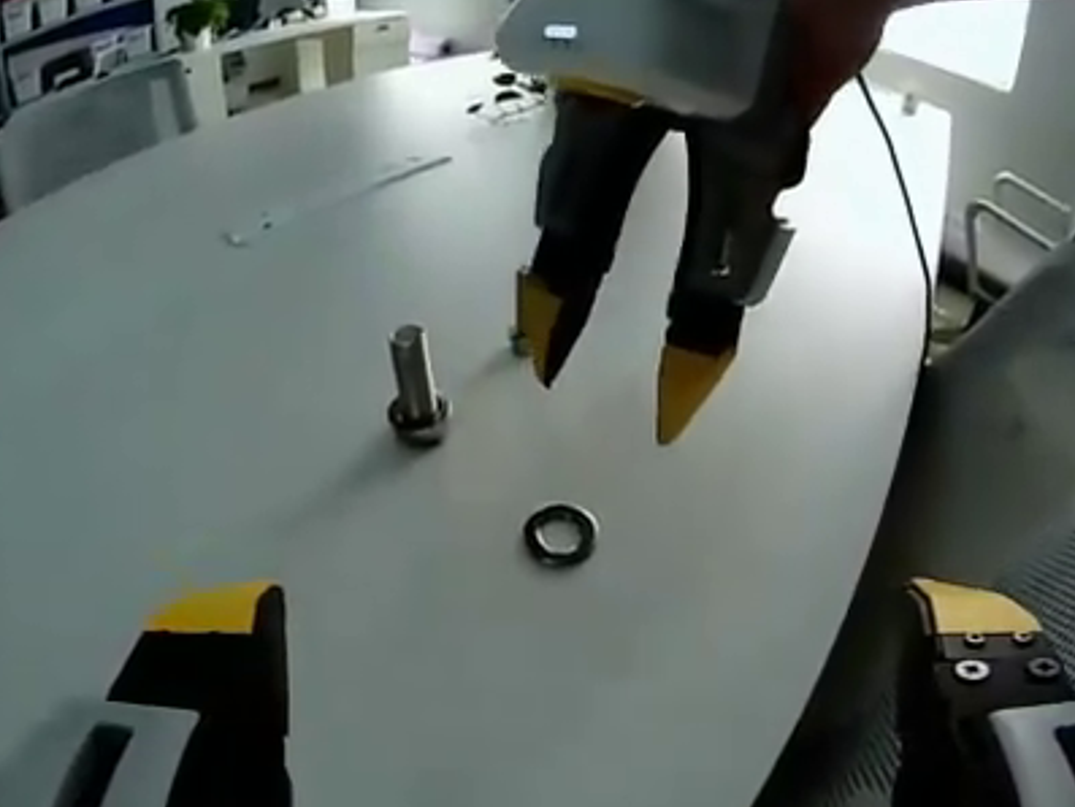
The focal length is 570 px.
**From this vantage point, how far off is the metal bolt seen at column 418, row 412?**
0.30 m

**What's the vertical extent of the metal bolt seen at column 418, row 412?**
0.07 m

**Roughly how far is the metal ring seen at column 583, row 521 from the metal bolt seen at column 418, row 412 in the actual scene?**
0.11 m

